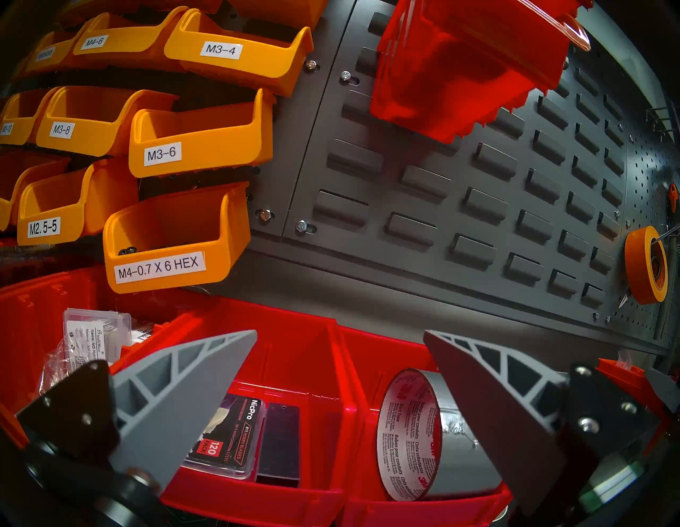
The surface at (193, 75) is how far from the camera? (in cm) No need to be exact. 21
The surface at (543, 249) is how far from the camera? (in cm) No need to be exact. 28
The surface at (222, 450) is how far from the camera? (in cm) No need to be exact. 13
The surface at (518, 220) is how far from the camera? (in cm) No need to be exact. 27
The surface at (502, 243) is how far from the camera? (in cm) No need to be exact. 27
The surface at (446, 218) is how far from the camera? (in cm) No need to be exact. 26
